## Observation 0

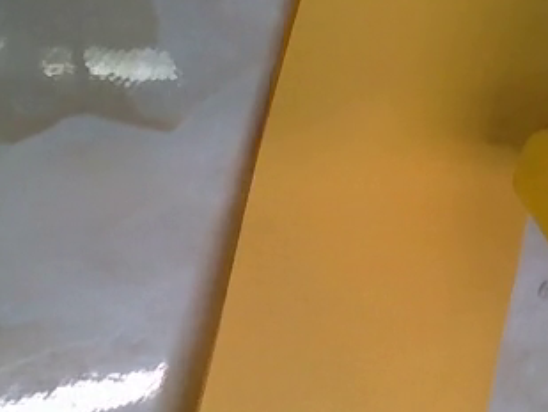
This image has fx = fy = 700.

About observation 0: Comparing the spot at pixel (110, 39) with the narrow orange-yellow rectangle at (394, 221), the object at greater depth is the narrow orange-yellow rectangle at (394, 221).
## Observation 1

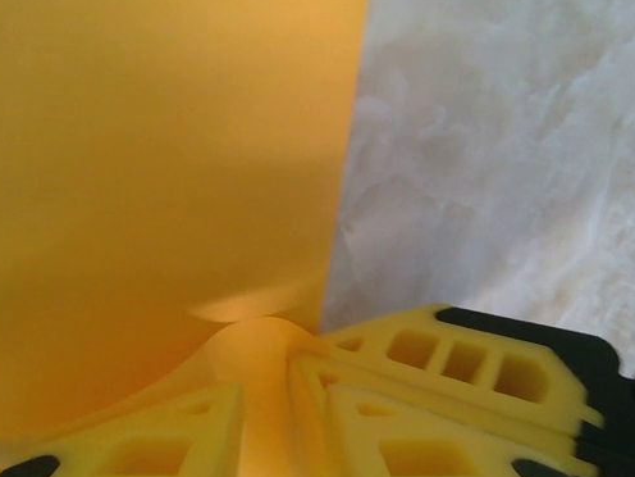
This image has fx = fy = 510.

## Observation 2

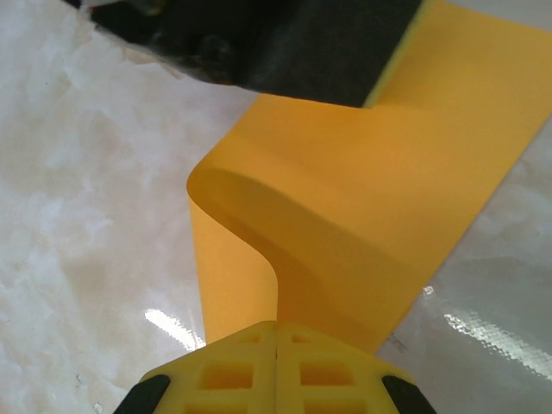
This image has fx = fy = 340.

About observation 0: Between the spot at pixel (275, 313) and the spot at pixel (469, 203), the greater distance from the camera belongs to the spot at pixel (469, 203).
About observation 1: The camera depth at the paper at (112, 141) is eight centimetres.
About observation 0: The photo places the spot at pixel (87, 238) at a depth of twelve centimetres.
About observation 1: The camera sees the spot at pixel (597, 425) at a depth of eight centimetres.
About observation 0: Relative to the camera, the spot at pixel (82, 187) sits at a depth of twelve centimetres.
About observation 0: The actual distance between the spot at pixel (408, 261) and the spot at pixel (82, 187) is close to eight centimetres.
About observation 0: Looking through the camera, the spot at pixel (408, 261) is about seventeen centimetres away.
